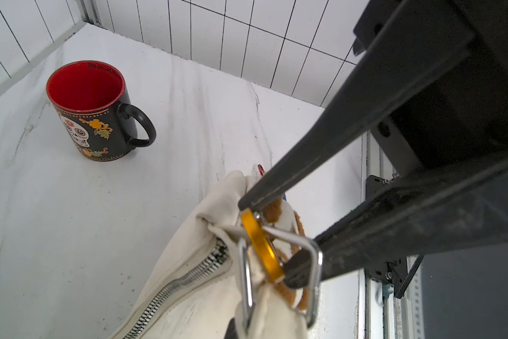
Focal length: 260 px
width of the mug at x=86, y=86:
3.9 inches
the mug at x=86, y=86 depth (from camera):
15.7 inches
